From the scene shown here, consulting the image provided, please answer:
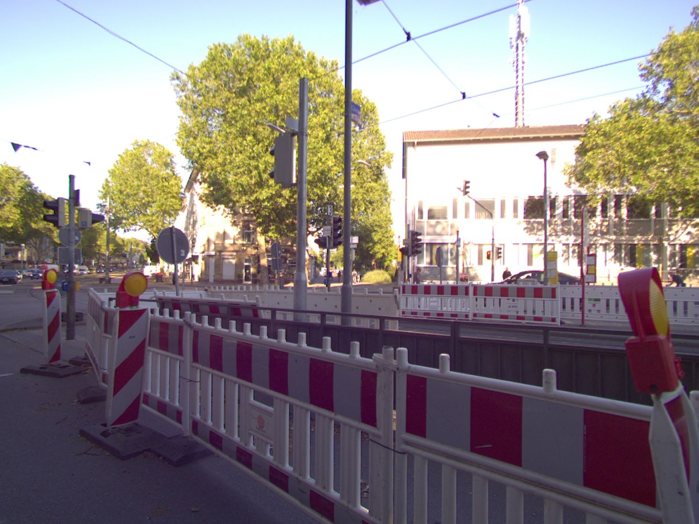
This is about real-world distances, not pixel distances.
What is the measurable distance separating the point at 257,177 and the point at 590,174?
2219 cm

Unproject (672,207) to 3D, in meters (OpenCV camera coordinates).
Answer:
(21.31, -3.53, 32.43)

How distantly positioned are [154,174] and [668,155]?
168 feet

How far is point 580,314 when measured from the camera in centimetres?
1286

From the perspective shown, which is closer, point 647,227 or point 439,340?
point 439,340

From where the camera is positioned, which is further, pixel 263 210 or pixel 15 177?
pixel 15 177

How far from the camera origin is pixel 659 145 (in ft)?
85.0

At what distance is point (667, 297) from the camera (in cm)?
1194

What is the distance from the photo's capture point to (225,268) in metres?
53.0

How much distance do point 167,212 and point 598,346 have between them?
55.9m

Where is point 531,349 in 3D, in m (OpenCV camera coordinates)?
(3.52, 1.66, 9.30)

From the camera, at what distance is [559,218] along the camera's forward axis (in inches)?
1489

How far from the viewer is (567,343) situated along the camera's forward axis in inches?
395

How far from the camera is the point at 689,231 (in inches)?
1456

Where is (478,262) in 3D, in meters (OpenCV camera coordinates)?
(10.53, 0.08, 38.96)

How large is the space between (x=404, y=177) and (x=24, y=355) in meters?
48.6

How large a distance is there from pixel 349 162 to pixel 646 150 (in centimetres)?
2707

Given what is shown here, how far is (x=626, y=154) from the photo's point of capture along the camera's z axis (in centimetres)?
2805

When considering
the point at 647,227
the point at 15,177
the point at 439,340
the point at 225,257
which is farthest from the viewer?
the point at 15,177

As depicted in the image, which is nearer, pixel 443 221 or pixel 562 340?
pixel 562 340

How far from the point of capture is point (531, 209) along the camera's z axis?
134ft

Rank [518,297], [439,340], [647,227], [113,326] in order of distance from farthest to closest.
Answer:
[647,227] → [518,297] → [439,340] → [113,326]

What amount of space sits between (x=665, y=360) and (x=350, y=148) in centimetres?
680
